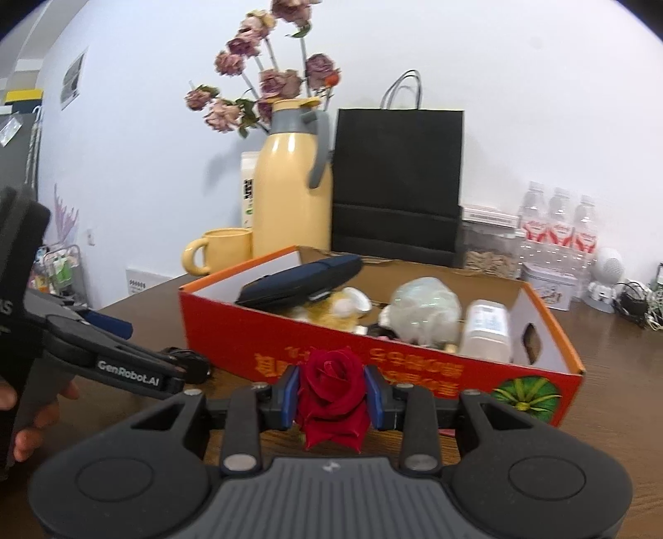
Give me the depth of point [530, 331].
27.3 cm
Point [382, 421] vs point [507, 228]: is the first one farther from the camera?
no
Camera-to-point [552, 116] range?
44.8 cm
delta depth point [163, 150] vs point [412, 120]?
36.8 cm
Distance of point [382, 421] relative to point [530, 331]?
26.2 cm
